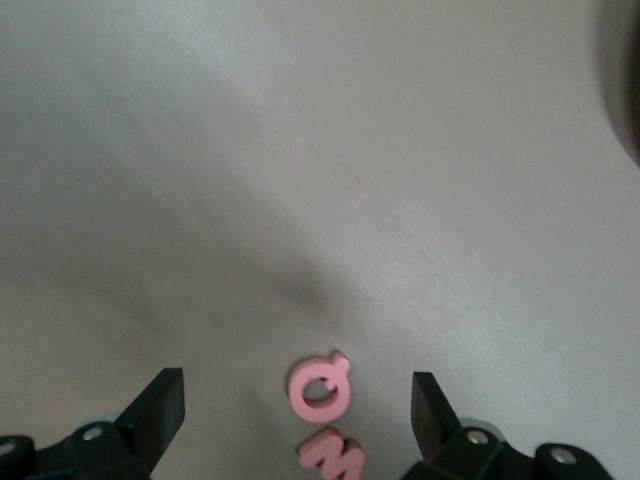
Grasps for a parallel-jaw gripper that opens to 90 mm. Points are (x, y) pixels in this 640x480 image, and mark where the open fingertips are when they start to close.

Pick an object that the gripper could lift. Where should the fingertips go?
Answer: [[268, 387], [367, 383]]

